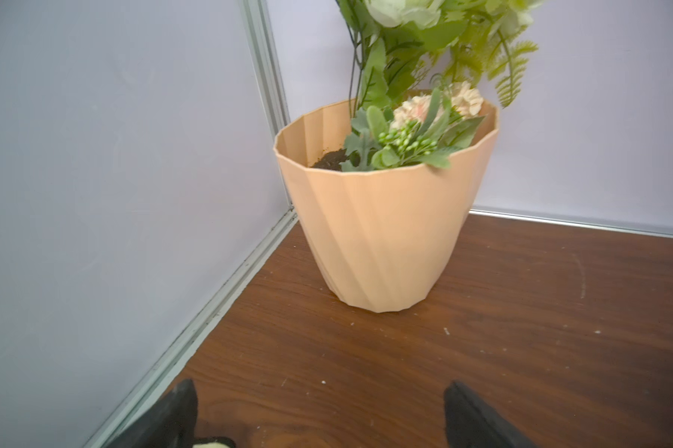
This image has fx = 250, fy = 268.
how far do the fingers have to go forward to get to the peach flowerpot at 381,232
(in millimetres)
119 mm
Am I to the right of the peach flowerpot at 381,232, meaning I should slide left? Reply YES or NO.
NO
